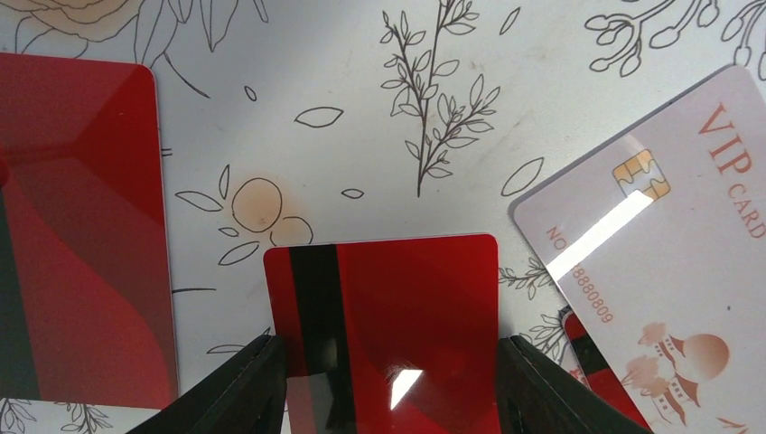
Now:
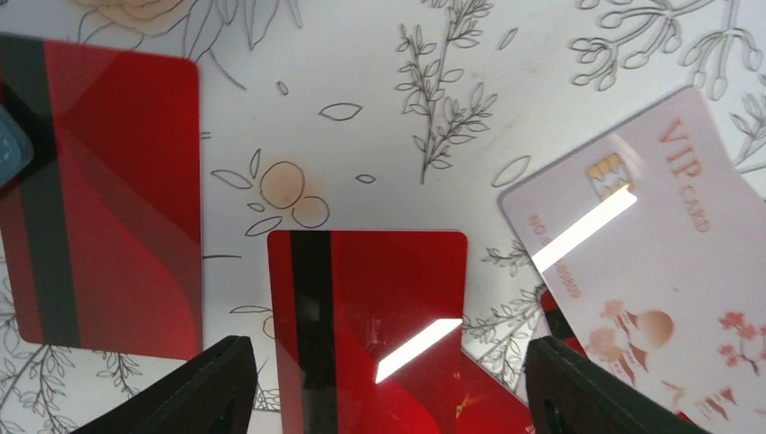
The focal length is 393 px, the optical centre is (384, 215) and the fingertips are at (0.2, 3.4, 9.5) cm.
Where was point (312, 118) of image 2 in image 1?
[287, 127]
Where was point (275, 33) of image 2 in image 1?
[237, 31]
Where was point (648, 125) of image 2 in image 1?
[683, 113]
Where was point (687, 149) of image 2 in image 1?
[734, 140]
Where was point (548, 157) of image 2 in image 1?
[566, 158]
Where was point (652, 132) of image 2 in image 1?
[689, 122]
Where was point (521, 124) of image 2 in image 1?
[531, 120]
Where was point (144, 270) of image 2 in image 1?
[107, 309]
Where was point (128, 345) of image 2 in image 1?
[94, 395]
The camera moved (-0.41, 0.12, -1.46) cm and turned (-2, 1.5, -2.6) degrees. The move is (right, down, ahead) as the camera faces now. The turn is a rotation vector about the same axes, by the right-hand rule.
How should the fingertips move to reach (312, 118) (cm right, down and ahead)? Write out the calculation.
Match in image 1: (287, 127)
Lens distortion: small
Without the rotation = (287, 127) rotated by (2, -1.5, 2.6) degrees = (280, 107)
Shift in x = 280 - 312 = -32 px
Pixels from centre = 280 - 384 = -104 px
Depth = (focal length * move right - pixels from centre * move ahead) / shift = (393 * (-0.41) - (-104) * (-1.46)) / (-32) = (-161.13 - 151.84) / (-32) = -312.97 / (-32) = 9.8 cm
Right of the camera = (x - centre x) * depth / focal length = (312 - 384) * 9.8 / 393 = -1.8 cm
Down from the camera = (y - centre y) * depth / focal length = (118 - 215) * 9.8 / 393 = -2.4 cm
Offset = (right, down, depth) - fingertips = (-1.8, -2.4, 9.8) - (0.2, 3.4, 9.5) = (-2.0, -5.8, 0.3) cm
Is that point where the fingertips would close? no
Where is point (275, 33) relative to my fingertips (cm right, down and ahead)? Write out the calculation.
Match in image 1: (237, 31)
Lens distortion: small
Without the rotation = (237, 31) rotated by (2, -1.5, 2.6) degrees = (232, 5)
Shift in x = 232 - 275 = -43 px
Pixels from centre = 232 - 384 = -152 px
Depth = (focal length * move right - pixels from centre * move ahead) / shift = (393 * (-0.41) - (-152) * (-1.46)) / (-43) = (-161.13 - 221.92) / (-43) = -383.05 / (-43) = 8.9 cm
Right of the camera = (x - centre x) * depth / focal length = (275 - 384) * 8.9 / 393 = -2.5 cm
Down from the camera = (y - centre y) * depth / focal length = (33 - 215) * 8.9 / 393 = -4.1 cm
Offset = (right, down, depth) - fingertips = (-2.5, -4.1, 8.9) - (0.2, 3.4, 9.5) = (-2.7, -7.5, -0.6) cm
Is that point where the fingertips would close? no
